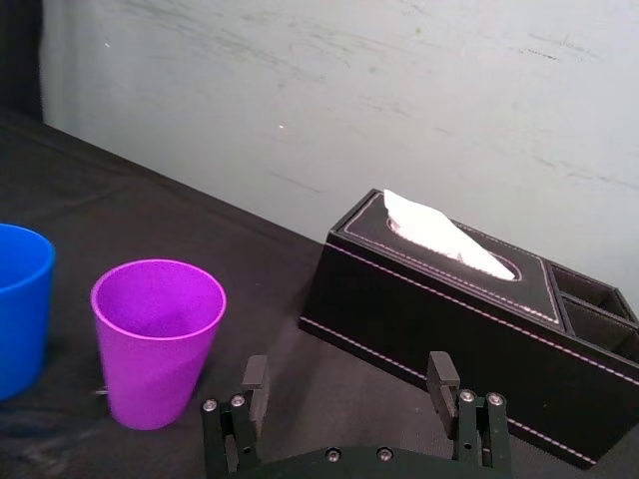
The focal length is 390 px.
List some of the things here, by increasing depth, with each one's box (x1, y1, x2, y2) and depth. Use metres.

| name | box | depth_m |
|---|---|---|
| blue plastic cup | [0, 224, 55, 400] | 0.221 |
| purple plastic cup | [91, 259, 226, 430] | 0.240 |
| black tissue box | [300, 191, 639, 468] | 0.254 |
| white tissue | [384, 190, 514, 280] | 0.320 |

